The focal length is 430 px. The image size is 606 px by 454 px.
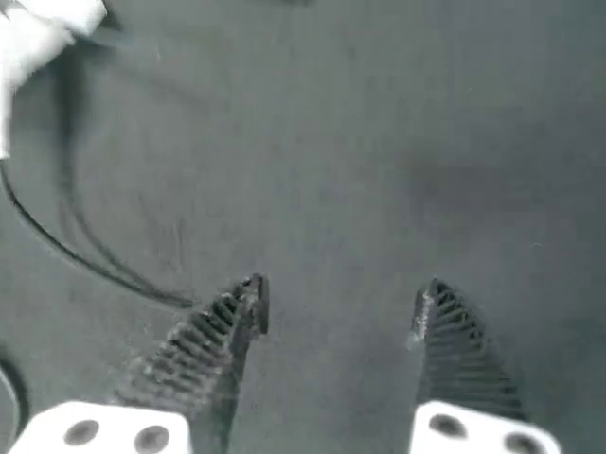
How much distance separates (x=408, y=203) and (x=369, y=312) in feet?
0.188

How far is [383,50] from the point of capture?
0.194 metres

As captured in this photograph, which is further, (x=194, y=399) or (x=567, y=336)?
(x=567, y=336)

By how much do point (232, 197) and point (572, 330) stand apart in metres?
0.180

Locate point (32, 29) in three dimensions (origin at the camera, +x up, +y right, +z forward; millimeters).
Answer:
(81, -112, 182)

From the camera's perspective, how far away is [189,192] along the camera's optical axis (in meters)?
0.207

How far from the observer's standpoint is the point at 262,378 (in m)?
0.222

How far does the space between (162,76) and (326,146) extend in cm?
8.2

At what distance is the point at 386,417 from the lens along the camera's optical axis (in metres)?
0.224

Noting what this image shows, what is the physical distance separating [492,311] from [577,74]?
0.380 ft

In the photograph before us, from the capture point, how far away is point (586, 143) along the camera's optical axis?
0.649 ft

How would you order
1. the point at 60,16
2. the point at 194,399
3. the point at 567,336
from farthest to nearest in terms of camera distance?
the point at 567,336
the point at 60,16
the point at 194,399

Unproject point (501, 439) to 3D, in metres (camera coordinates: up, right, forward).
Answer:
(-0.038, 0.035, 0.075)

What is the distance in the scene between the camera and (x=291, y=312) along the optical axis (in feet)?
0.709

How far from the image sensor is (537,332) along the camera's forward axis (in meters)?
0.214

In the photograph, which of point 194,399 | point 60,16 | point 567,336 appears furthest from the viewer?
point 567,336

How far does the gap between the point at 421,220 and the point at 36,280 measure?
19.3 cm

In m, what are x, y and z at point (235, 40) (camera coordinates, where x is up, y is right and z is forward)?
(0.082, -0.028, 0.195)

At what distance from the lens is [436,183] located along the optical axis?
0.665ft

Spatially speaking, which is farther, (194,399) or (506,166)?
(506,166)

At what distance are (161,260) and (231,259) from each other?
0.035 metres

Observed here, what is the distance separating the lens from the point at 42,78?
200 mm

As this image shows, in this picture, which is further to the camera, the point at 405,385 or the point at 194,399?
the point at 405,385
